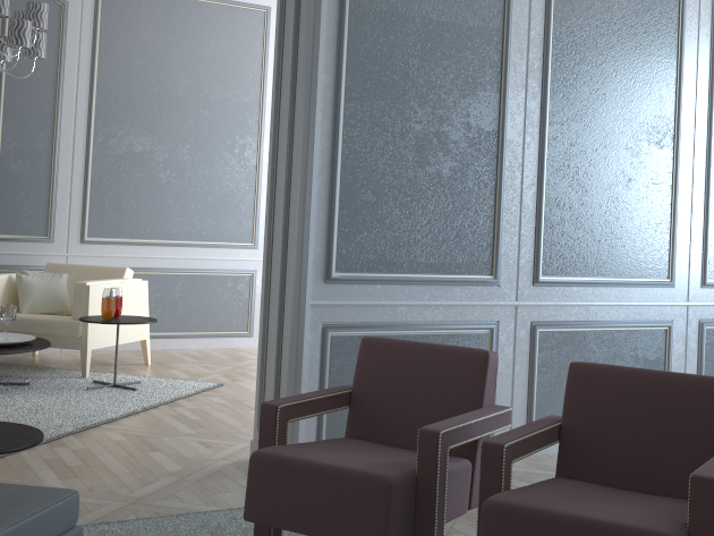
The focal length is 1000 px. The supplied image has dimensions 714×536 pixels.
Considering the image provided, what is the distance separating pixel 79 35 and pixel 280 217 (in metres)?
3.68

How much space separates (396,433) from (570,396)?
1.86 ft

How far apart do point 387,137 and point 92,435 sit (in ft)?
6.06

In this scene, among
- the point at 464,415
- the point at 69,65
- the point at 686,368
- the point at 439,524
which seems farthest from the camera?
the point at 69,65

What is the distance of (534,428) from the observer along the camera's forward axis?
8.61 feet

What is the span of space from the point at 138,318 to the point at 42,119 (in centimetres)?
198

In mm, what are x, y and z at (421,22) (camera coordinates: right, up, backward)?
(260, 1003, -4037)

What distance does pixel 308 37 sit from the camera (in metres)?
3.83

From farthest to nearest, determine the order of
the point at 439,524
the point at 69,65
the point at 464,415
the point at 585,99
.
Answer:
the point at 69,65 → the point at 585,99 → the point at 464,415 → the point at 439,524

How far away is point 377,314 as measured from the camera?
403cm

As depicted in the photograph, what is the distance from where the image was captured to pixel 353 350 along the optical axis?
3.99 m

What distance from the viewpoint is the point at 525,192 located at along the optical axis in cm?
432

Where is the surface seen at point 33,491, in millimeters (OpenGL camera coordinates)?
(-691, -476, -2263)

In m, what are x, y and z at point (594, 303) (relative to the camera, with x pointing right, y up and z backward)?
(1.08, -0.16, -4.53)

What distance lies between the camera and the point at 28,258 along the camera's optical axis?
6.95 metres

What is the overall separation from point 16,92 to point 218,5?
61.8 inches

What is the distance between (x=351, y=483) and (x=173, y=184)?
5.10 m

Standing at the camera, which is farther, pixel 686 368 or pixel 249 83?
pixel 249 83

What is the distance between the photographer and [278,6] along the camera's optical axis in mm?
4077

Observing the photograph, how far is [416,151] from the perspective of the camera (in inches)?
160

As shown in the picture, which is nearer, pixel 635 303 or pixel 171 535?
pixel 171 535

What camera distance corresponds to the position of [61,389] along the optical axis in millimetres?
5572
